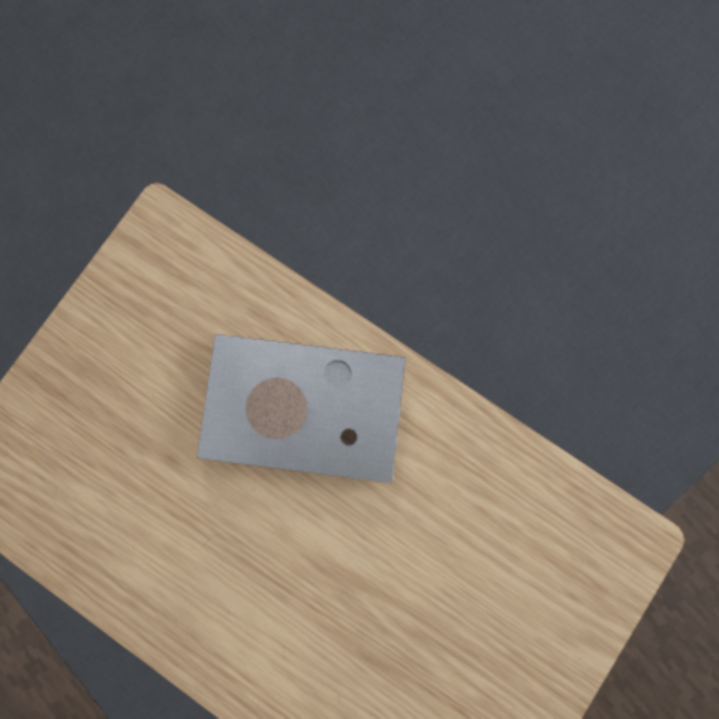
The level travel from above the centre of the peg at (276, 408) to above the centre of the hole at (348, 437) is 5 cm.
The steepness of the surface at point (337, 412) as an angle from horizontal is 0 deg.
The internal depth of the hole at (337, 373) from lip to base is 1 cm.
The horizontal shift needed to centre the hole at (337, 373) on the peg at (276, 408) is 4 cm.
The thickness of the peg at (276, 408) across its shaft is 4 cm.
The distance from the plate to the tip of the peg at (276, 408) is 1 cm.
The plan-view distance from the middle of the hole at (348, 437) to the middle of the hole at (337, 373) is 4 cm.
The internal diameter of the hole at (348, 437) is 1 cm.
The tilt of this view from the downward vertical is 8 deg.
